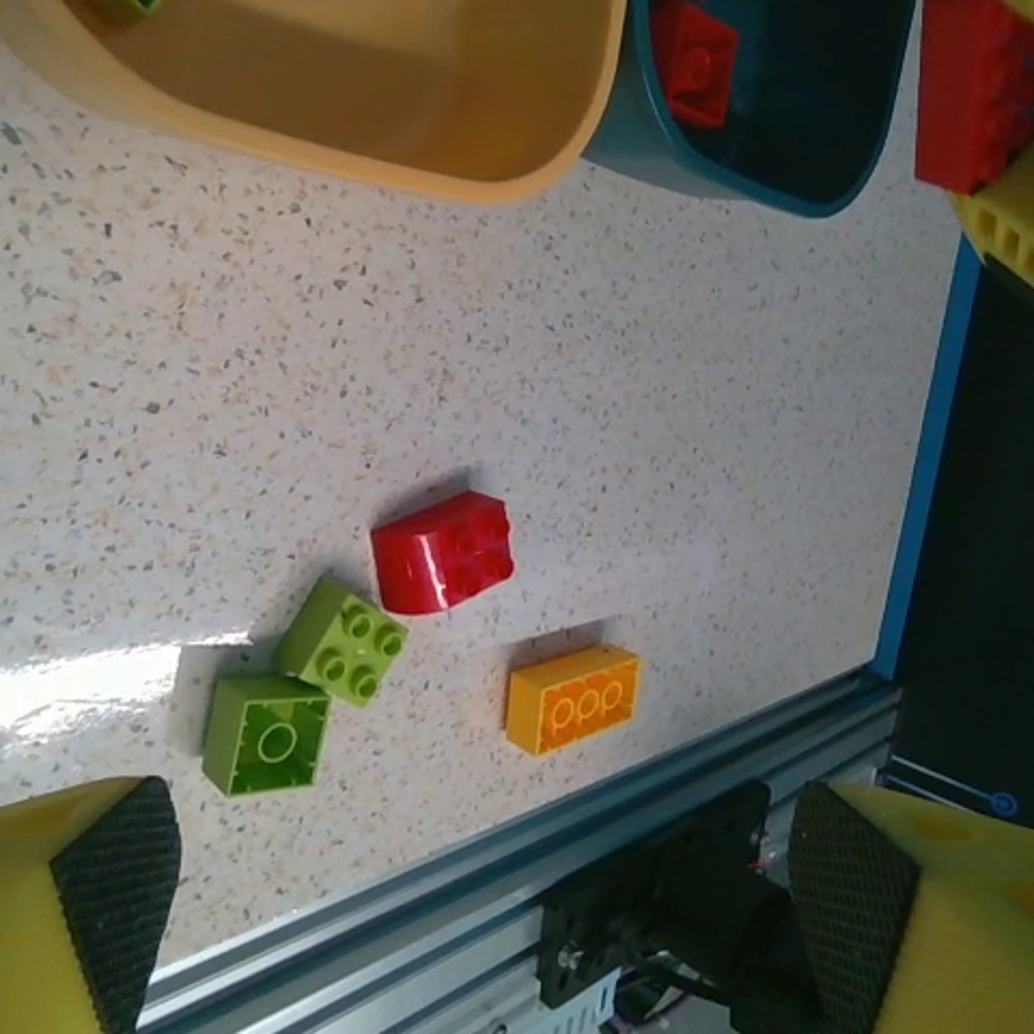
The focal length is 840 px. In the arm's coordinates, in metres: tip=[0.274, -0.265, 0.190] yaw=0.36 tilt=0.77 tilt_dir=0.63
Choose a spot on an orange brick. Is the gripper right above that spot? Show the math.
Orange brick: at (571, 696)
Going straight down, the gripper lands at: (25, 507)
Error right in the image ≈ 0.194 m
Error up in the image ≈ -0.117 m
Image right, in the arm's axes = (cos(yaw), sin(yaw)) = (cos(0.36), sin(0.36)) = (0.936, 0.352)
Image up, in the arm's axes = (-sin(yaw), cos(yaw)) = (-0.352, 0.936)
Move = error right × image right + error up × image up = 0.194 × (0.936, 0.352) + (-0.117) × (-0.352, 0.936) = (0.223, -0.041) m
New position = tip + move = (0.274, -0.265) + (0.223, -0.041) = (0.497, -0.306) m
Distance to move = √(0.223² + (-0.041)²) = 0.227 m
Lined up (within 0.02 m)? 0.227 ≥ 0.02, so no
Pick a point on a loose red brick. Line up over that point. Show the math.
Loose red brick: at (442, 552)
Going straight down, the gripper lands at: (25, 507)
Error right in the image ≈ 0.126 m
Error up in the image ≈ -0.036 m
Image right, in the arm's axes = (cos(yaw), sin(yaw)) = (cos(0.36), sin(0.36)) = (0.936, 0.352)
Image up, in the arm's axes = (-sin(yaw), cos(yaw)) = (-0.352, 0.936)
Move = error right × image right + error up × image up = 0.126 × (0.936, 0.352) + (-0.036) × (-0.352, 0.936) = (0.131, 0.011) m
New position = tip + move = (0.274, -0.265) + (0.131, 0.011) = (0.405, -0.254) m
Distance to move = √(0.131² + 0.011²) = 0.131 m
Lined up before moving (within 0.02 m)? 0.131 ≥ 0.02, so no
